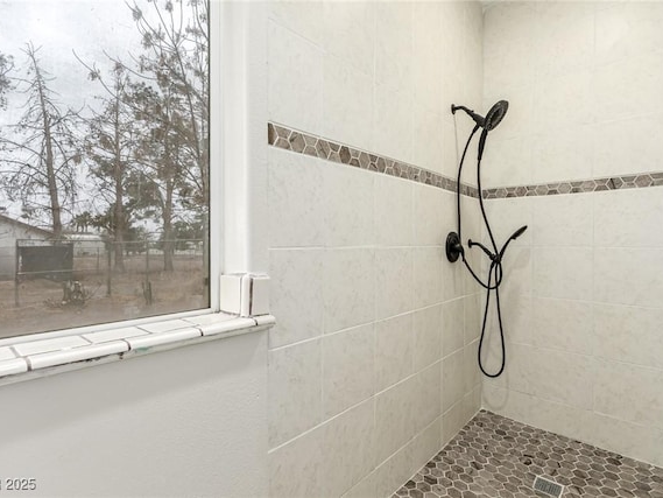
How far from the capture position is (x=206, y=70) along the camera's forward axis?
97 cm

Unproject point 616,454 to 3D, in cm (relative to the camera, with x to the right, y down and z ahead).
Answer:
(131, 94, 166)

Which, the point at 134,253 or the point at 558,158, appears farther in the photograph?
the point at 558,158

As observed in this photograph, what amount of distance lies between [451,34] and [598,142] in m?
0.86

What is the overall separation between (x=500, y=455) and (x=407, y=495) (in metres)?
0.52

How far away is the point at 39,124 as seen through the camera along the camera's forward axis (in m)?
0.73

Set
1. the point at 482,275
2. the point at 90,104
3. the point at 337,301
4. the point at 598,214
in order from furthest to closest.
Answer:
1. the point at 482,275
2. the point at 598,214
3. the point at 337,301
4. the point at 90,104

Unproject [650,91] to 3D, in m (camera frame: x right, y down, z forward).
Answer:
(1.39, -0.68, 1.56)

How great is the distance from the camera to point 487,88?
80.6 inches

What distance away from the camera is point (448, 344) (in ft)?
5.77

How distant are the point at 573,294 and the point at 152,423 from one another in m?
1.85

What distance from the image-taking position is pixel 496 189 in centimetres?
200

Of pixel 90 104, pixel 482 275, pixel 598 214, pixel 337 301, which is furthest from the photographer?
pixel 482 275

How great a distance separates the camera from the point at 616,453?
1661mm

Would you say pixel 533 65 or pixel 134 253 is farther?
pixel 533 65

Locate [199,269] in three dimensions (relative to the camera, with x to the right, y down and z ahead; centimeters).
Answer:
(-34, 5, 97)

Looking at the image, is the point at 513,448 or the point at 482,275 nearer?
the point at 513,448

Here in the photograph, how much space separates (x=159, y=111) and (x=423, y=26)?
48.1 inches

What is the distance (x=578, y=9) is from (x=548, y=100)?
426 millimetres

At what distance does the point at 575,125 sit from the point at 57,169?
2.05 meters

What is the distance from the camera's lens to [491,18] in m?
2.03

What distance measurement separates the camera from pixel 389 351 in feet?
4.61

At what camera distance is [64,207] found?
76 cm
